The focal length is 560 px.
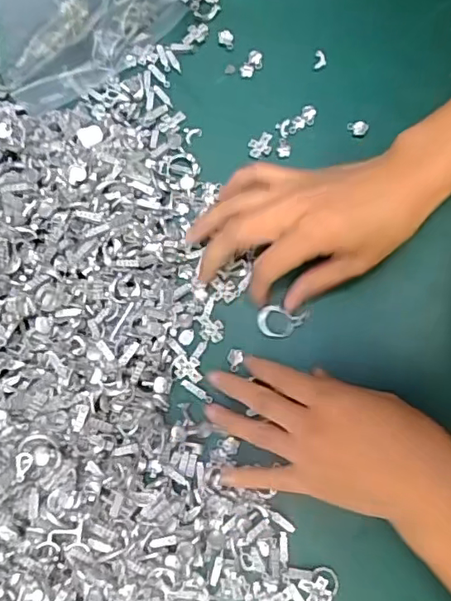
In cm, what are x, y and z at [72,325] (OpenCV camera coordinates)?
(-9.3, 1.6, 35.9)

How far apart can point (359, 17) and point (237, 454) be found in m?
0.333

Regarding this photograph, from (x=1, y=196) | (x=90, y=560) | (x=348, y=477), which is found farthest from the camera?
(x=1, y=196)

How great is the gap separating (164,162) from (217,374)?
15.8 centimetres

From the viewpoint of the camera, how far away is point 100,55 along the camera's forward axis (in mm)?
432

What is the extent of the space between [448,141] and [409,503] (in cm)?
20.9

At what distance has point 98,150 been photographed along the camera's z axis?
398 mm

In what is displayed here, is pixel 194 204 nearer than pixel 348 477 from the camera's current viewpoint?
No

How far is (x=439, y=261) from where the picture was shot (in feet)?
1.220

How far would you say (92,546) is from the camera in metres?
0.330

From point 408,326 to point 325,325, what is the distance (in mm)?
59

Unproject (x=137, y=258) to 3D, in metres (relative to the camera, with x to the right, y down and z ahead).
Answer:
(-0.056, -0.028, 0.382)

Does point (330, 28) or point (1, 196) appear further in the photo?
point (330, 28)

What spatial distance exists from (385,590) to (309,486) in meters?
0.085

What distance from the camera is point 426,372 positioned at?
0.378 m

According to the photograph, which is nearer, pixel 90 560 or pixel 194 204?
pixel 90 560

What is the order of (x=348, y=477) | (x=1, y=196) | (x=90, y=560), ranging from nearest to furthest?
(x=348, y=477) → (x=90, y=560) → (x=1, y=196)

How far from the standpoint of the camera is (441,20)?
411 millimetres

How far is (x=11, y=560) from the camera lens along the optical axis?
0.320 metres

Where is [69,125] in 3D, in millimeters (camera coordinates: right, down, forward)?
(-107, -124, 414)

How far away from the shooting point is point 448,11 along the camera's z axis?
16.16 inches

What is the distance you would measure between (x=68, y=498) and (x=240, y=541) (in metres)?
0.106

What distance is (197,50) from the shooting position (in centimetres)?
42.6
